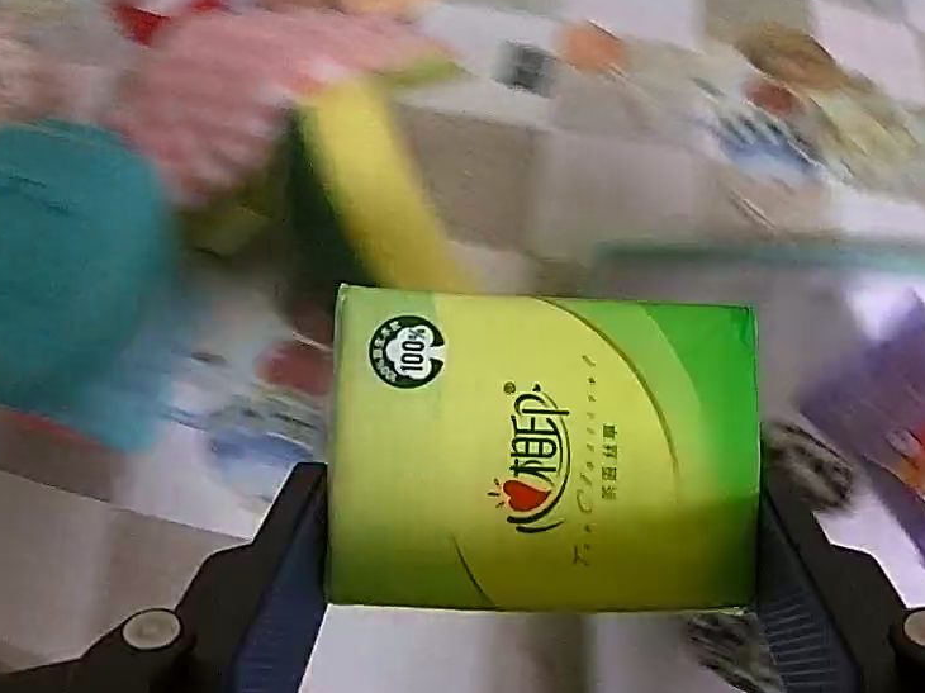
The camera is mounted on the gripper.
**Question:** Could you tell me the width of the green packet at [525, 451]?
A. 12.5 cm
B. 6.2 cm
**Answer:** B

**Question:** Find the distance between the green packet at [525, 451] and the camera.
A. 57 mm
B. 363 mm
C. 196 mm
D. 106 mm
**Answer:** D

